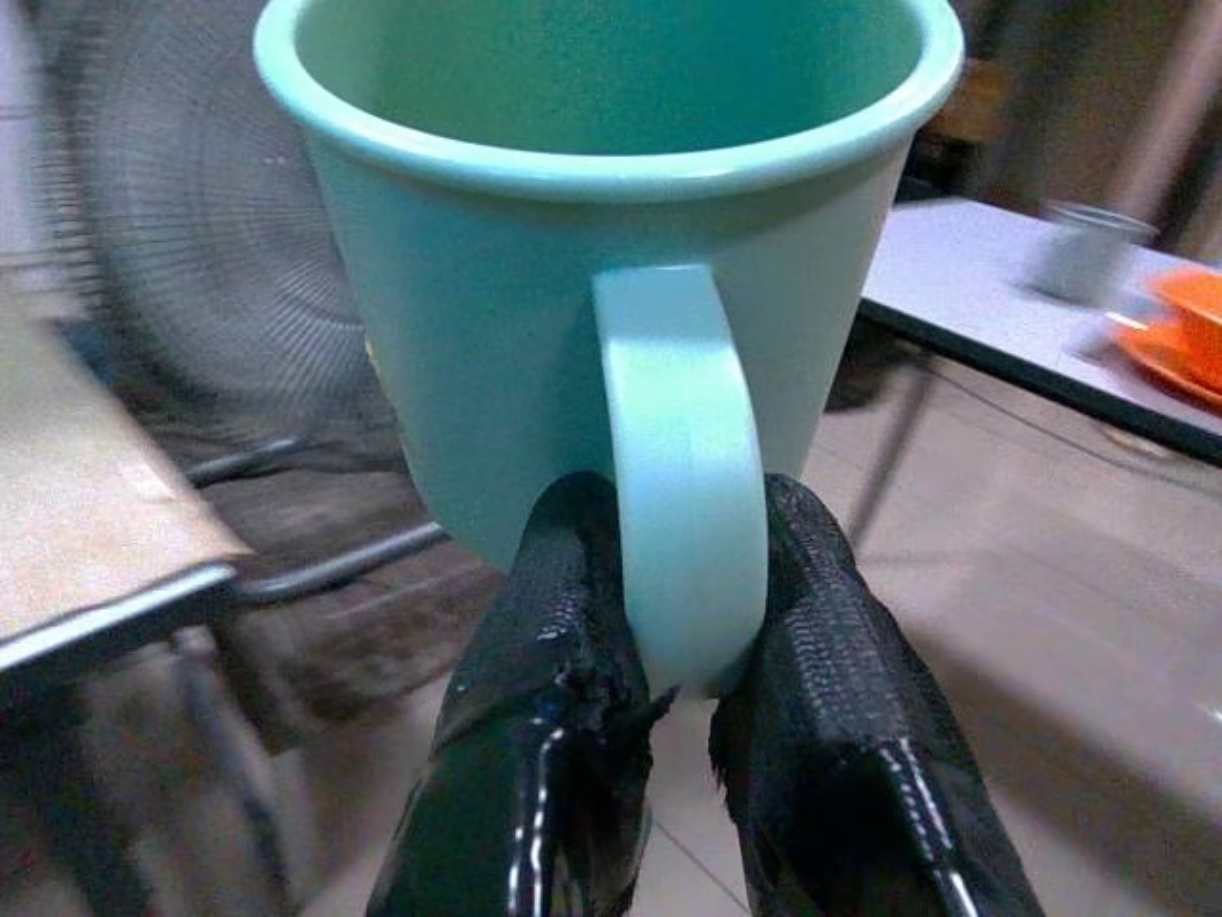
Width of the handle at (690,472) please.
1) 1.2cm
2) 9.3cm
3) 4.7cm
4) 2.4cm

1) 1.2cm

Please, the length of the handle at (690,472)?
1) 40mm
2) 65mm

1) 40mm

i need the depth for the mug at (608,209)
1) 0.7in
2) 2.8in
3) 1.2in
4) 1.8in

2) 2.8in

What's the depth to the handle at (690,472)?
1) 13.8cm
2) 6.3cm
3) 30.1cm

2) 6.3cm

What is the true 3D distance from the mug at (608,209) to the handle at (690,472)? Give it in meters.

0.027m.

